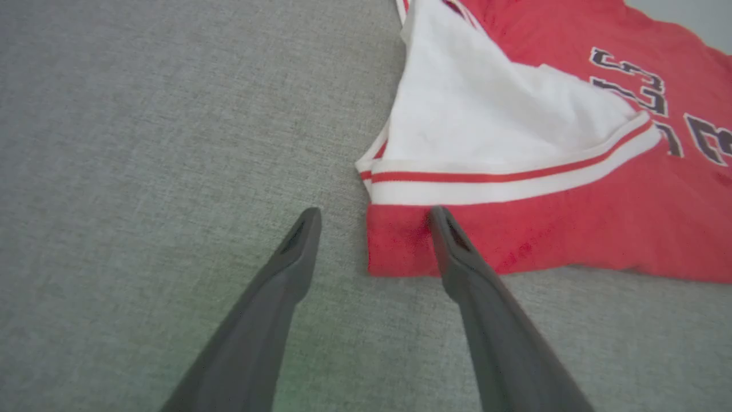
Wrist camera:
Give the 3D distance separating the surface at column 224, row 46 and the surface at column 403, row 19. 0.104m
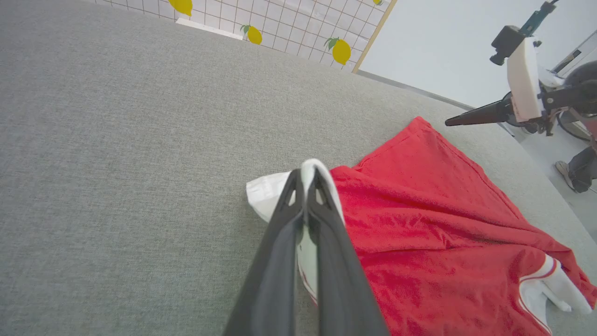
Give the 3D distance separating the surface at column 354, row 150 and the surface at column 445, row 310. 0.181m
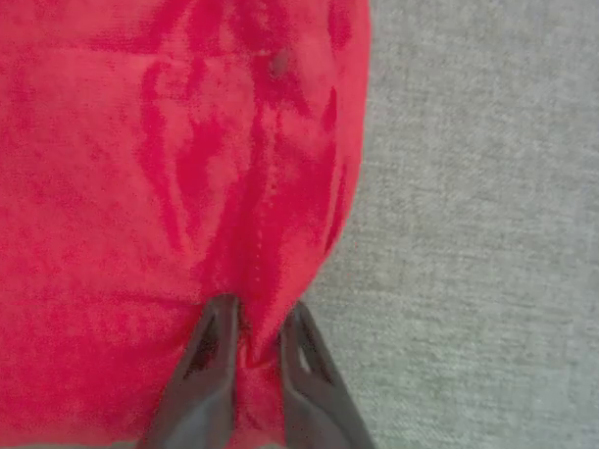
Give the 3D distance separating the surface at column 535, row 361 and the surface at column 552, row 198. 0.034m
